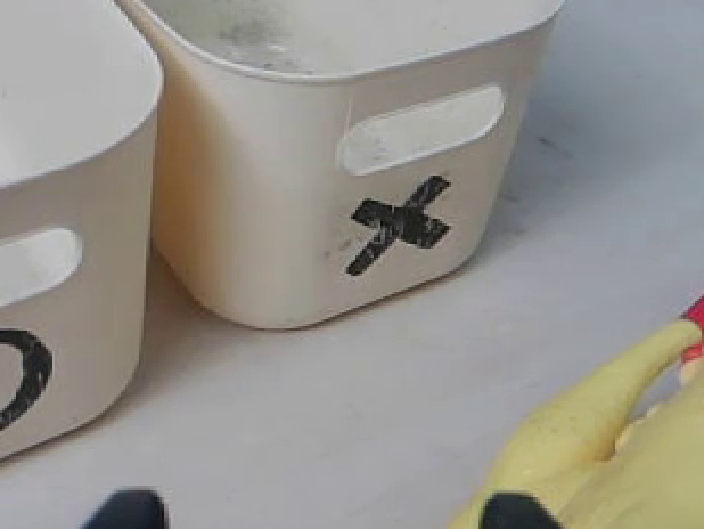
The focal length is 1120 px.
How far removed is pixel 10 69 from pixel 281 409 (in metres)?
0.21

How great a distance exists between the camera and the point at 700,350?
34.0 cm

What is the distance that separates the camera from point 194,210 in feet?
1.53

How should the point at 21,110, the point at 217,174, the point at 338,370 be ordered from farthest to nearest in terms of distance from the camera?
the point at 21,110 > the point at 338,370 > the point at 217,174

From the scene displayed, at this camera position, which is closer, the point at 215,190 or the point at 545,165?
the point at 215,190

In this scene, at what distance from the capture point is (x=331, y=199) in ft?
1.47

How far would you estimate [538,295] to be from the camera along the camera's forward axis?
0.54m

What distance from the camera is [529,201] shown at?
23.49 inches

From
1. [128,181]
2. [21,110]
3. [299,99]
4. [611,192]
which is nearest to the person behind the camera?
[128,181]

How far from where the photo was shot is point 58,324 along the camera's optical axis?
0.39 m

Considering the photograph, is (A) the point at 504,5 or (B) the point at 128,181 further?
(A) the point at 504,5

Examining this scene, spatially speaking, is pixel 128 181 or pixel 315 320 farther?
pixel 315 320

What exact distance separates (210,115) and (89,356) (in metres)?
0.10

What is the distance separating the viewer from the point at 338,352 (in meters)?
0.50

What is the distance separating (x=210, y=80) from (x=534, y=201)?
24.2 centimetres

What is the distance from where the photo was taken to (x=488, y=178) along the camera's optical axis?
505 millimetres

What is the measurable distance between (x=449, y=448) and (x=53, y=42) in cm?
24.0

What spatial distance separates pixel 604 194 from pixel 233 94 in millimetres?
270

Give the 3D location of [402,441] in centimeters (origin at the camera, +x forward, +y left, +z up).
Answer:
(46.5, -2.1, -7.3)

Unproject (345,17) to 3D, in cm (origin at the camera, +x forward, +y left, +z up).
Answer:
(63.2, 0.4, 13.9)

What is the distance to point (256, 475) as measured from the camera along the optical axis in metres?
0.44

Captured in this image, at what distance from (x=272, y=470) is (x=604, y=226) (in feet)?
0.79

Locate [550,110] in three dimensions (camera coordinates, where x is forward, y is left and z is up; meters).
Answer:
(0.665, -0.116, 0.090)
